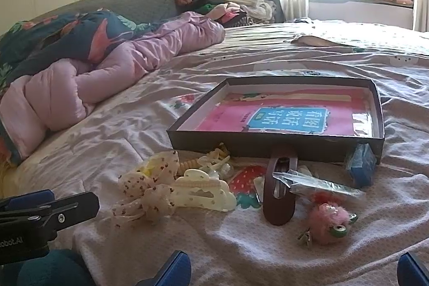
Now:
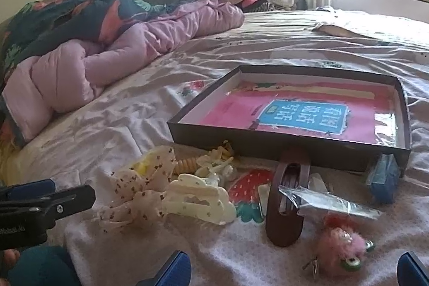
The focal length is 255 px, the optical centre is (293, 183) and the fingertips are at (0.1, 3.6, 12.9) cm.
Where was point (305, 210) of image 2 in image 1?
[297, 187]
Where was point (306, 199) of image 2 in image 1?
[296, 181]
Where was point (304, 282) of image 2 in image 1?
[300, 250]
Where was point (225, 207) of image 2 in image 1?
[227, 196]
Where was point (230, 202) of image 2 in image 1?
[230, 192]
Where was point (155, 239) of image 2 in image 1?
[164, 230]
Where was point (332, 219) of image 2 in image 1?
[319, 197]
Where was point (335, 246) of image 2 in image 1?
[323, 217]
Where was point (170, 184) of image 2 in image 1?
[176, 181]
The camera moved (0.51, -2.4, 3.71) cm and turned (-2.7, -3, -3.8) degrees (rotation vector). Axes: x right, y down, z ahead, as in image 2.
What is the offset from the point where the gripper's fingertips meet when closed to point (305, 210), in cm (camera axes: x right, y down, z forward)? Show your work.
Same point in image 1: (297, 187)
Lens distortion: small
Without the rotation = (297, 187) rotated by (2.7, 3, 3.8) degrees = (310, 176)
Disparity in y = 176 - 210 = -34 px
Pixels from centre = 176 - 183 = -7 px
Depth = (focal length * move down - pixels from centre * move ahead) / disparity = (255 * (-2.4) - (-7) * 3.71) / (-34) = (-612 - (-25.97)) / (-34) = -586.03 / (-34) = 17.2 cm
Right of the camera = (x - centre x) * depth / focal length = (305 - 293) * 17.2 / 255 = 0.8 cm
Down from the camera = (y - centre y) * depth / focal length = (210 - 183) * 17.2 / 255 = 1.8 cm
From the fingertips = (right, down, depth) - fingertips = (0.8, 1.8, 17.2) - (0.1, 3.6, 12.9) = (0.7, -1.8, 4.3) cm
Between the fingers? no
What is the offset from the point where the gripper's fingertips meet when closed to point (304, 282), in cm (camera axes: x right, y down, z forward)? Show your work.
Same point in image 1: (300, 250)
Lens distortion: too large to triangulate
Estimated depth ≈ 17.5 cm
Right of the camera ≈ 0.8 cm
Down from the camera ≈ 7.1 cm
From the fingertips = (right, down, depth) - fingertips = (0.8, 7.1, 17.5) - (0.1, 3.6, 12.9) = (0.7, 3.5, 4.6) cm
Between the fingers? no
